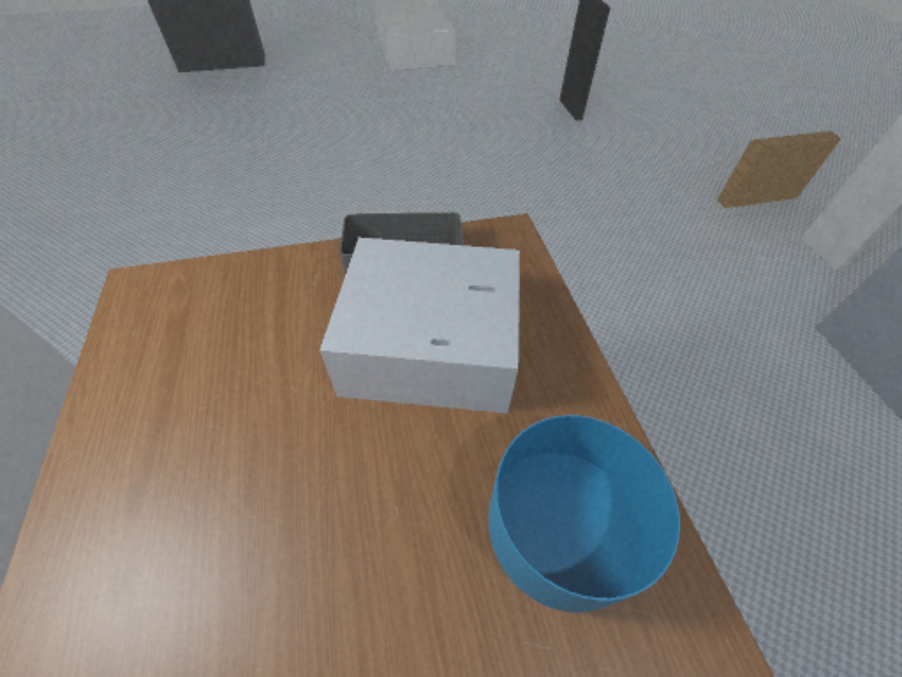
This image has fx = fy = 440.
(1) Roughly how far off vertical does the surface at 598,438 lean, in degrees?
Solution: 0
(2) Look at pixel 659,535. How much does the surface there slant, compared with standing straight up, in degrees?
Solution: 0
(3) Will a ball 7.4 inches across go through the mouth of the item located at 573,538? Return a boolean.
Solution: False
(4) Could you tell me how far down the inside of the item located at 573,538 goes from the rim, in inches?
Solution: 2.7
